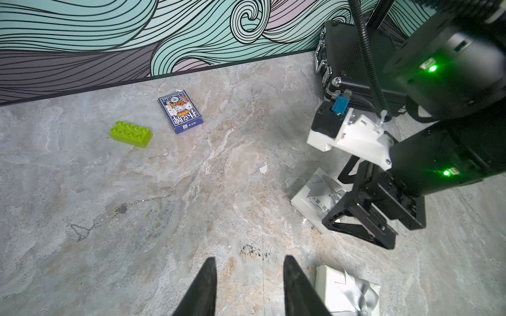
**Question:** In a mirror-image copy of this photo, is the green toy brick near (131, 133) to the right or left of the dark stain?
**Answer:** Right.

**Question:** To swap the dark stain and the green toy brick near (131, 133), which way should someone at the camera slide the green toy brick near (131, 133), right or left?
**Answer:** Right.

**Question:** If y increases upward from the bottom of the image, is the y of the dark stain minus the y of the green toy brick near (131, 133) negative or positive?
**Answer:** Negative.

